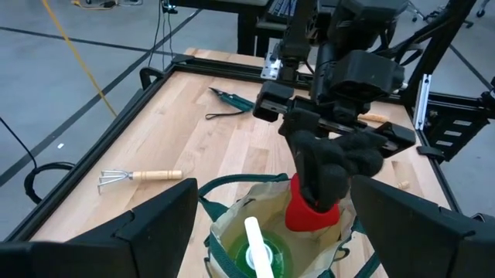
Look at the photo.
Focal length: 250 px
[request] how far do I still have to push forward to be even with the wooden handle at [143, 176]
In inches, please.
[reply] 13.1 inches.
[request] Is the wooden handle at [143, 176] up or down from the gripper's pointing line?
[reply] Down.
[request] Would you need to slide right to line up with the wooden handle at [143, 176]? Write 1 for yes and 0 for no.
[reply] 0
